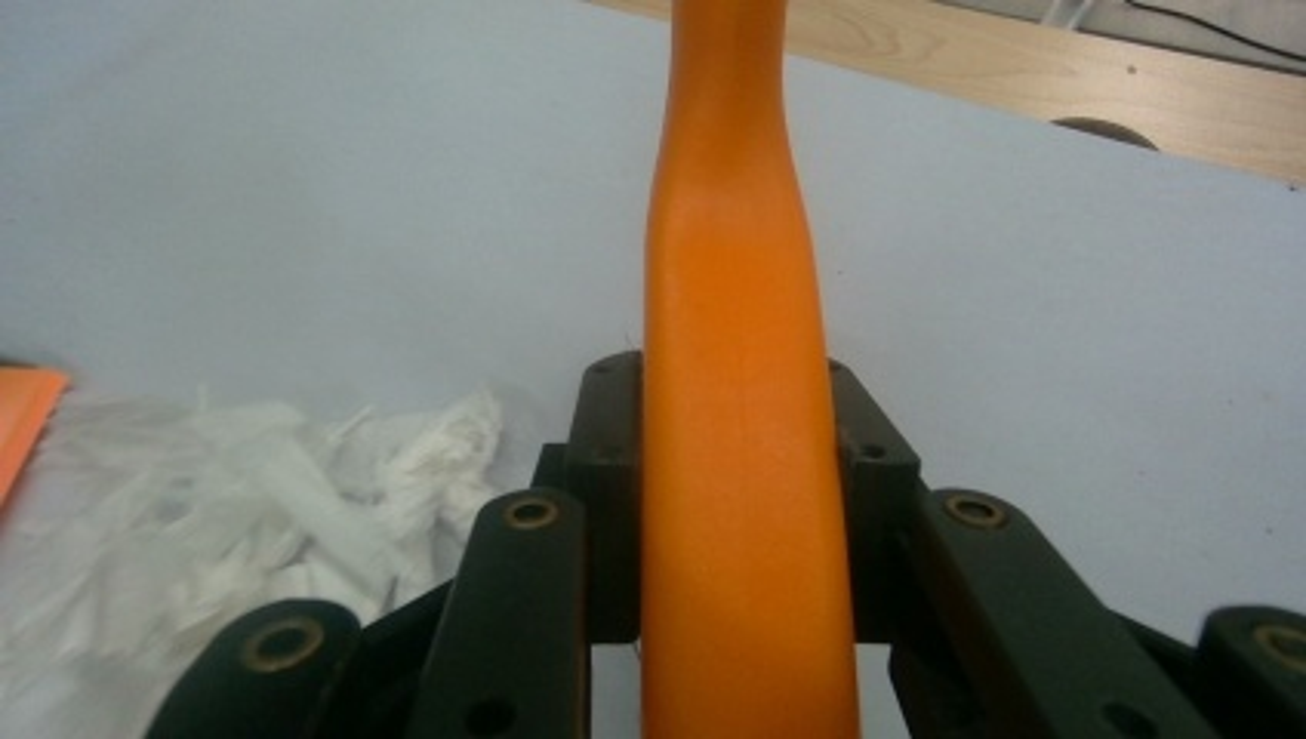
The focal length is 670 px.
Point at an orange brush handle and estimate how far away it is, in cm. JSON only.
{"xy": [750, 672], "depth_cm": 6.5}
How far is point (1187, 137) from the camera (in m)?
0.248
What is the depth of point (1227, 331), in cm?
18.3
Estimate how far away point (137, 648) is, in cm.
11.6
